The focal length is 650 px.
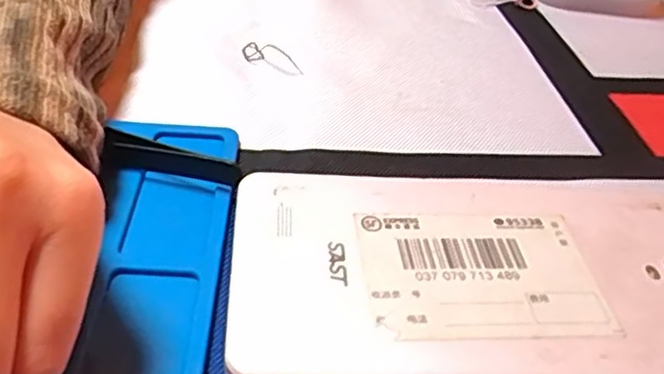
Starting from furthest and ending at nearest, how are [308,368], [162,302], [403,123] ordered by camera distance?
[403,123], [162,302], [308,368]

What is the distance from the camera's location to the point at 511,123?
10.29 inches

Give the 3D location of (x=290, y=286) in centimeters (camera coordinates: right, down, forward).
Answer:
(-1.1, 2.7, 17.7)

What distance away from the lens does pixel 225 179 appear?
0.677ft

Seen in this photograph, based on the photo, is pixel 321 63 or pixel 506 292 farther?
pixel 321 63

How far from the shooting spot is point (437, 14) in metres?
0.328

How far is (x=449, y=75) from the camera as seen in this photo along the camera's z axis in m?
0.287

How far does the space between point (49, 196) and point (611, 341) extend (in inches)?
5.47

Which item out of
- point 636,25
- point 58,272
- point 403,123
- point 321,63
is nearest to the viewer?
point 58,272

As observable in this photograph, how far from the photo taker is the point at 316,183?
0.203 metres

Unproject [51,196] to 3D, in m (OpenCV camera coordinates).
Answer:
(-0.057, 0.002, 0.129)

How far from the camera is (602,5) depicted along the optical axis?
33.6 cm

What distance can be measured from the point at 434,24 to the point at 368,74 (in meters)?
0.063

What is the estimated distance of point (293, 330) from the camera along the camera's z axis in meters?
0.166

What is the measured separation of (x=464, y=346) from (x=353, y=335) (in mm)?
28

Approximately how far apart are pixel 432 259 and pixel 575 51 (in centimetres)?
17.4

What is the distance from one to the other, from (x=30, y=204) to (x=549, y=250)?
0.464 feet

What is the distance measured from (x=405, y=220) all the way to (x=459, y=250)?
1.7cm

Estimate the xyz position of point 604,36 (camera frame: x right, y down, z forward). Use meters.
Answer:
(0.133, -0.074, 0.328)

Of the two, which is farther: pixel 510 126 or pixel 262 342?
pixel 510 126

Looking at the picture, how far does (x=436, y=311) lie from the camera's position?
0.569ft

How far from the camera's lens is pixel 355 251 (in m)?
0.185
